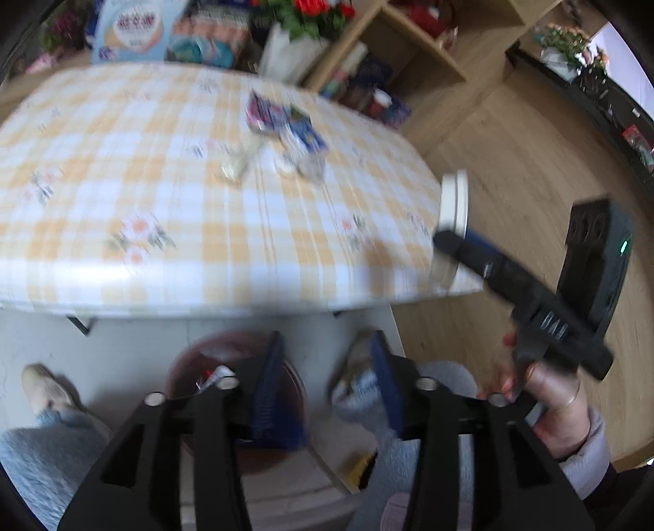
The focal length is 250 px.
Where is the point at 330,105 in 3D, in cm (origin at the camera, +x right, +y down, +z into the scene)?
(1.3, -46.5, 59.5)

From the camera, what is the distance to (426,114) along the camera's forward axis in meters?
0.740

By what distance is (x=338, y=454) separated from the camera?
0.636 meters

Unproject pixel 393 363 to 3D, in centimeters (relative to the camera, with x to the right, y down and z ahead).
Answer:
(2.7, 3.7, 9.4)

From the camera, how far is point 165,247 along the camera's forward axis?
0.676 feet

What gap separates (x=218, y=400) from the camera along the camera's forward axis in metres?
0.071

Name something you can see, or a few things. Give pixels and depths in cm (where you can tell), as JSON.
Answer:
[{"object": "checked yellow-and-white tablecloth", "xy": [122, 175], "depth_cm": 20.5}, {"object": "crumpled pale wrapper", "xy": [220, 374]}, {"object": "dark red bin", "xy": [183, 368], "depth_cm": 37.9}, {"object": "cream lid", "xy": [454, 205], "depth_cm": 13.9}]

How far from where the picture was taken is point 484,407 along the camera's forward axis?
6.3 cm

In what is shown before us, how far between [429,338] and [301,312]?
2.459 ft

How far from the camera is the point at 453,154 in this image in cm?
78.1

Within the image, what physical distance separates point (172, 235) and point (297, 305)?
0.154m

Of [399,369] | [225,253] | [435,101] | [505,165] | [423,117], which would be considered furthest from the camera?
[423,117]

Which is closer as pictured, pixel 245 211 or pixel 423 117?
pixel 245 211

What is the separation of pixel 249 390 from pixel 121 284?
0.187 m

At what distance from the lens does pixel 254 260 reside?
252mm

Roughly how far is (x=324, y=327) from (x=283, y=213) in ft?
1.980

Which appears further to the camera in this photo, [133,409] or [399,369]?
[133,409]

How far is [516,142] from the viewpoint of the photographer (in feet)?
1.861
